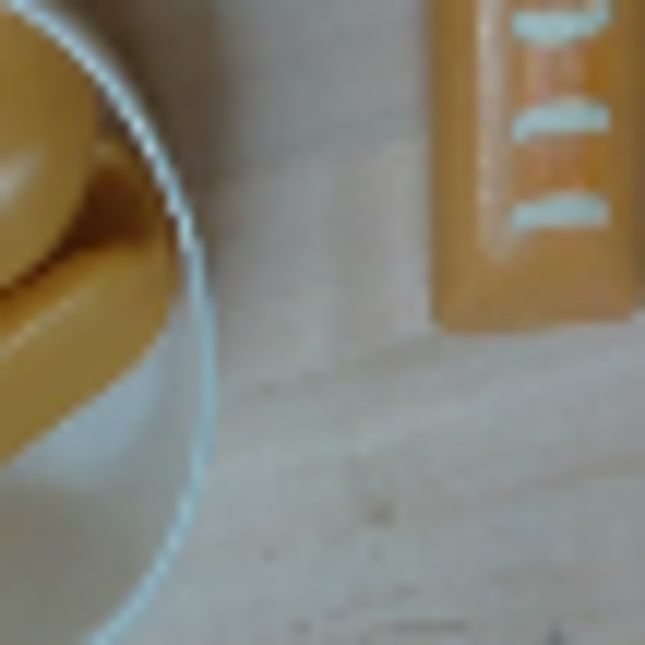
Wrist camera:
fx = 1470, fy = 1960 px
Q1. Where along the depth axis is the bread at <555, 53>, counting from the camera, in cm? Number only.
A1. 31.3

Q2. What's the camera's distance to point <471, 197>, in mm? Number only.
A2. 323

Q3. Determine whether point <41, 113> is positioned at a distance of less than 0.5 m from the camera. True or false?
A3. True

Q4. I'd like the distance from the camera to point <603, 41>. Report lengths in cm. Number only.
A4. 31.4

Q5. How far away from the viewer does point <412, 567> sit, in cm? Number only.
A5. 37.5

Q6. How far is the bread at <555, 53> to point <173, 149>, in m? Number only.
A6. 0.088

